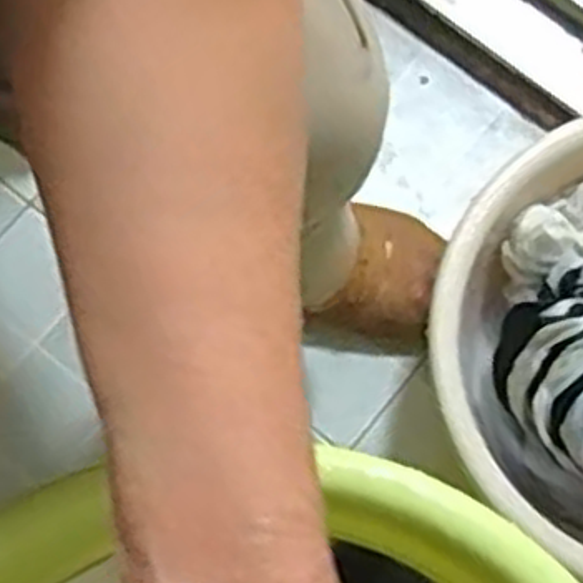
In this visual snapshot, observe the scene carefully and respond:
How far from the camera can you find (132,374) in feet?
0.98

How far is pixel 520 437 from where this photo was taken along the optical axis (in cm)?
72.7

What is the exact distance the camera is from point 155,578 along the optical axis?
287mm

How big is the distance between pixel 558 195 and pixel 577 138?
1.57 inches

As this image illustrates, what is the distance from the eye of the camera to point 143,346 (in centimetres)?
29.7

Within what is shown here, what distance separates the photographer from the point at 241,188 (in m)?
0.30

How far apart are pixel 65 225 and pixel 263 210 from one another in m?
0.06

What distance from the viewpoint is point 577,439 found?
62.6 centimetres

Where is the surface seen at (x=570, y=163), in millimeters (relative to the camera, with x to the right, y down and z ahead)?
(189, -86, 731)

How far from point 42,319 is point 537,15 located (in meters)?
0.43

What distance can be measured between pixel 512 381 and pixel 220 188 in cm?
43.3

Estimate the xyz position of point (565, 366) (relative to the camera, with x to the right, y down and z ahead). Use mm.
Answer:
(168, 46, 653)

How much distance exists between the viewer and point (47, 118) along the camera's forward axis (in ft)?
1.04

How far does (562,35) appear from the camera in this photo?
0.83 m

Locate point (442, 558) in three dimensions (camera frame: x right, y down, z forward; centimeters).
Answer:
(6.8, 12.0, 47.6)

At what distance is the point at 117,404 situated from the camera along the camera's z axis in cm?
30.3
